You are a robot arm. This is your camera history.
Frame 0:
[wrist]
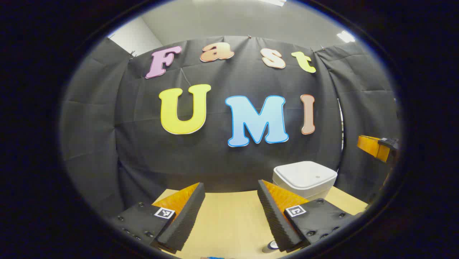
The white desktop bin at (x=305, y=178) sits 29.7 cm from the camera.
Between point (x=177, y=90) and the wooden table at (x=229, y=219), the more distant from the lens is point (x=177, y=90).
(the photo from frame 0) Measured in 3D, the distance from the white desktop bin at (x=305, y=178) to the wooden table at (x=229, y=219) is 39.9 cm.
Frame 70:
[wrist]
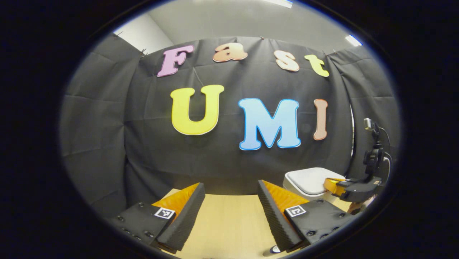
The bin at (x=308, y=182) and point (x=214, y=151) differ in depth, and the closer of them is the bin at (x=308, y=182).
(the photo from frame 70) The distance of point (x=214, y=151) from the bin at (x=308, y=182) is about 49.7 cm.
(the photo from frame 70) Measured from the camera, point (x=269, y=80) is 58.7 cm away.
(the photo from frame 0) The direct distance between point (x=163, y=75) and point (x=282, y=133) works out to 88.0 cm.
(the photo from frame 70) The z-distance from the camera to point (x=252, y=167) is 60.3 cm.
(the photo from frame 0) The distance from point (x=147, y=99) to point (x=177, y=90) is 24.4 cm.
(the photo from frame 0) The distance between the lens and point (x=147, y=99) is 61.5 cm.
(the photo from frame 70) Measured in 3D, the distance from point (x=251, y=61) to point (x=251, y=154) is 65.1 cm.
